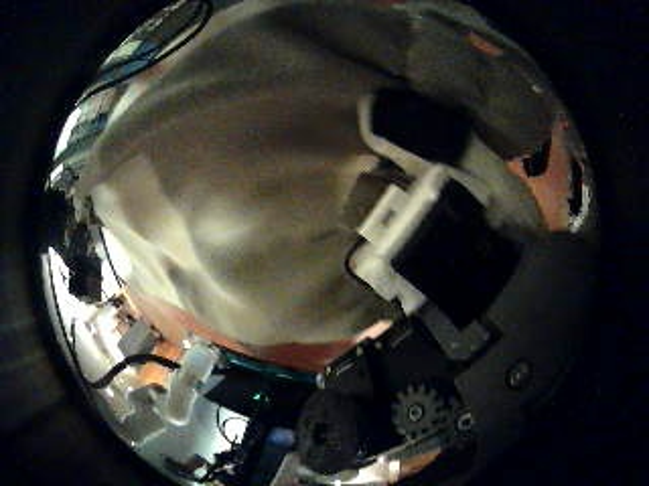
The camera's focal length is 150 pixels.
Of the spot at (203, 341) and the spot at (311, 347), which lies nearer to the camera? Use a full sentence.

Of the spot at (203, 341) and the spot at (311, 347), the camera is closer to the spot at (311, 347).

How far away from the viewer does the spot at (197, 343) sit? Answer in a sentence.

The distance between the camera and the spot at (197, 343) comes out to 35.7 cm.

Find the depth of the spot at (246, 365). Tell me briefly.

The scene depth at the spot at (246, 365) is 38.1 cm.

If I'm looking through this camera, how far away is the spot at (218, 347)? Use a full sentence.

The distance between the lens and the spot at (218, 347) is 35.6 cm.

